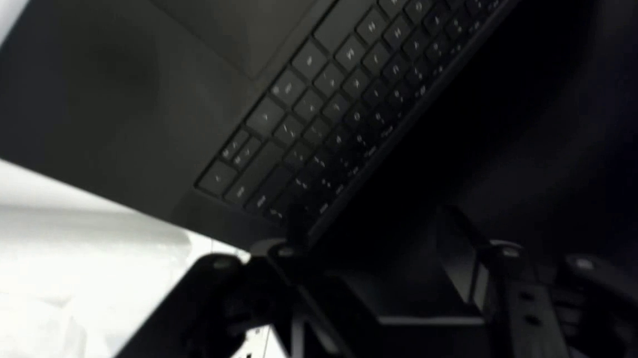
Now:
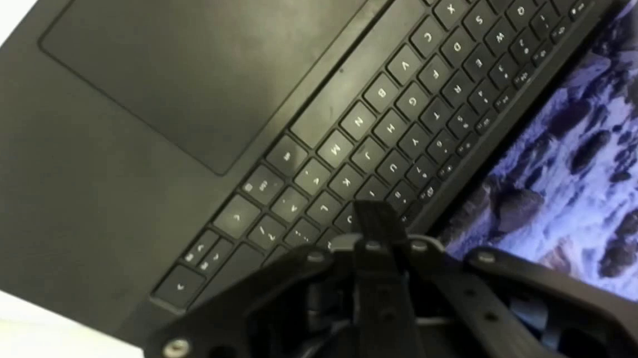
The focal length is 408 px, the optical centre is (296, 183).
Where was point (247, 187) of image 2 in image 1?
[275, 90]
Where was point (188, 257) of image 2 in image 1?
[224, 153]
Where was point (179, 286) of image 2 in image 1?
[217, 178]
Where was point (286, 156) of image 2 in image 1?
[308, 60]
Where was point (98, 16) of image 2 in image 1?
out of view
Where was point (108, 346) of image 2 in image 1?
[160, 228]
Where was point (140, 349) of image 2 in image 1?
[186, 230]
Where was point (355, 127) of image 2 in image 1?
[368, 32]
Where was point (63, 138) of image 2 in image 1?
[117, 49]
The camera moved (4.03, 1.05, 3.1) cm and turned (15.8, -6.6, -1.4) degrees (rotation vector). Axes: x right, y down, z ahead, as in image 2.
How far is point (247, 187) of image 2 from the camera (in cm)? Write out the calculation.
Match in image 1: (275, 90)
Lens distortion: small
With the camera's turn undone = (275, 90) rotated by (-15.8, 6.6, 1.4) degrees = (323, 204)
Disparity in x = 323 - 247 = 76 px
Pixels from centre = 323 - 296 = 27 px
Depth = (focal length × move right - pixels from centre × move ahead) / disparity = (408 × 4.03 - 27 × 3.1) / 76 = (1644.24 - 83.7) / 76 = 1560.54 / 76 = 20.5 cm
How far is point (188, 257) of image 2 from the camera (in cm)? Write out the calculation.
Match in image 1: (224, 153)
Lens distortion: small
With the camera's turn undone = (224, 153) rotated by (-15.8, 6.6, 1.4) degrees = (271, 265)
Disparity in x = 271 - 188 = 83 px
Pixels from centre = 271 - 296 = -25 px
Depth = (focal length × move right - pixels from centre × move ahead) / disparity = (408 × 4.03 - (-25) × 3.1) / 83 = (1644.24 - (-77.5)) / 83 = 1721.74 / 83 = 20.7 cm
